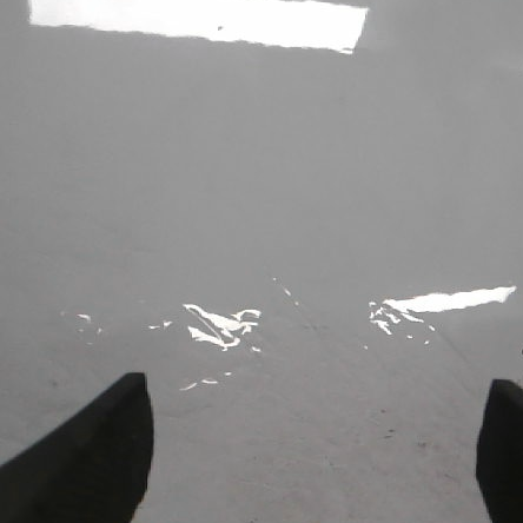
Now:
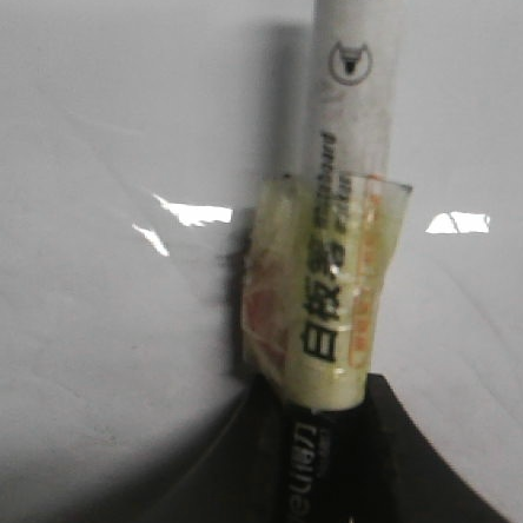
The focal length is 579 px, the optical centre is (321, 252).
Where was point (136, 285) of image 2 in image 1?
[300, 359]
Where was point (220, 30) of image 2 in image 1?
[324, 248]
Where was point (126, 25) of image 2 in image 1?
[290, 252]
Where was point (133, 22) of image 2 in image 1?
[293, 251]
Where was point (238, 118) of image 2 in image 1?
[334, 282]
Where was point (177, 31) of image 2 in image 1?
[308, 251]
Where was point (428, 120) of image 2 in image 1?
[409, 270]
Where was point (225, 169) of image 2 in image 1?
[331, 304]
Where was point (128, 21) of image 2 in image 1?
[291, 251]
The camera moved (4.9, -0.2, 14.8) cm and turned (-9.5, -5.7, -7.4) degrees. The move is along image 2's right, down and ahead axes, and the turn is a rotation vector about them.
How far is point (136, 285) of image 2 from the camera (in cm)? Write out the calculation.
In image 1: (300, 359)
Lens distortion: small
With the camera's turn undone = (300, 359) rotated by (9.5, 5.7, 7.4) degrees = (350, 262)
Shift in x = 350 - 136 = 214 px
Pixels from centre = 350 - 321 = 29 px
Depth = (focal length * move right - pixels from centre * move ahead) / shift = (579 * 4.9 - 29 * 14.8) / 214 = (2837.1 - 429.2) / 214 = 2407.9 / 214 = 11.3 cm
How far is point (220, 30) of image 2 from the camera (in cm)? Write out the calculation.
In image 1: (324, 248)
Lens distortion: small
With the camera's turn undone = (324, 248) rotated by (9.5, 5.7, 7.4) degrees = (389, 155)
Shift in x = 389 - 220 = 169 px
Pixels from centre = 389 - 321 = 68 px
Depth = (focal length * move right - pixels from centre * move ahead) / shift = (579 * 4.9 - 68 * 14.8) / 169 = (2837.1 - 1006.4) / 169 = 1830.7 / 169 = 10.8 cm
